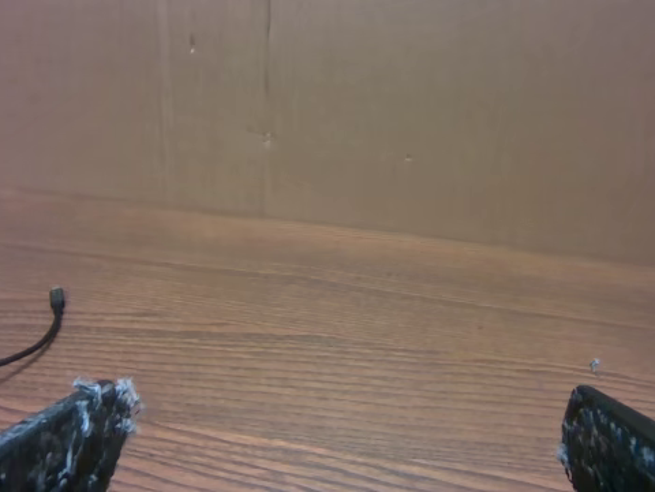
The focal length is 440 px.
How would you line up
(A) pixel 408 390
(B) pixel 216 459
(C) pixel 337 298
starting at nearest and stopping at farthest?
(B) pixel 216 459, (A) pixel 408 390, (C) pixel 337 298

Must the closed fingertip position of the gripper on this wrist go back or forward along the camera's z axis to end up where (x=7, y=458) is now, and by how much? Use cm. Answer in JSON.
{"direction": "back", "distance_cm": 2.9}

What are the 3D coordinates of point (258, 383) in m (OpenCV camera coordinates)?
(-0.054, 0.108, 0.353)

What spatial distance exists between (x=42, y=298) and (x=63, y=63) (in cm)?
34.3

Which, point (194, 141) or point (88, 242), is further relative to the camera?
point (194, 141)

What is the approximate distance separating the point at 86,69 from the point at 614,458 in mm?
695

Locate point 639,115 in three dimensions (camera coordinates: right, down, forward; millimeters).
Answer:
(392, -164, 530)

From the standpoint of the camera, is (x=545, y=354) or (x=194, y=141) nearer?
(x=545, y=354)

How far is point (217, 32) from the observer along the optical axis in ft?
1.829

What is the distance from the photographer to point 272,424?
317 mm

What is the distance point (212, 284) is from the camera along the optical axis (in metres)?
0.478

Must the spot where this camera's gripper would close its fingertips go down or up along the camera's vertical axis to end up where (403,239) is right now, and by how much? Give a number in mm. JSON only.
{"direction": "up", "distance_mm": 43}

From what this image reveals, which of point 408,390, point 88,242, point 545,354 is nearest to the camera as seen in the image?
point 408,390

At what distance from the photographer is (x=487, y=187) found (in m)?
0.588

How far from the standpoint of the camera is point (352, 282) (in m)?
0.501

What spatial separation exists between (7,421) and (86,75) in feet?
1.528

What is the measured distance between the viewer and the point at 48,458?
0.234ft

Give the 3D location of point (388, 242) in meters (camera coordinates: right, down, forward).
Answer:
(0.083, -0.005, 0.597)

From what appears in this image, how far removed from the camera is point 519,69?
52.8cm

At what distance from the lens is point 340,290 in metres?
0.482

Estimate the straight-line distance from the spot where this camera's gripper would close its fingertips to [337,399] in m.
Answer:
0.259

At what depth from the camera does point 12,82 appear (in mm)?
621

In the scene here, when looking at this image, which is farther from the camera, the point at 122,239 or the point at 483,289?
the point at 122,239

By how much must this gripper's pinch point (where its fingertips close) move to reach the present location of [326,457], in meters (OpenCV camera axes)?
(-0.005, 0.106, 0.200)

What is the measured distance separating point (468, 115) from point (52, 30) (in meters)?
0.548

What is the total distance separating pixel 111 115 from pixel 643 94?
69.3 centimetres

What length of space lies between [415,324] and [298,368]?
13.1 centimetres
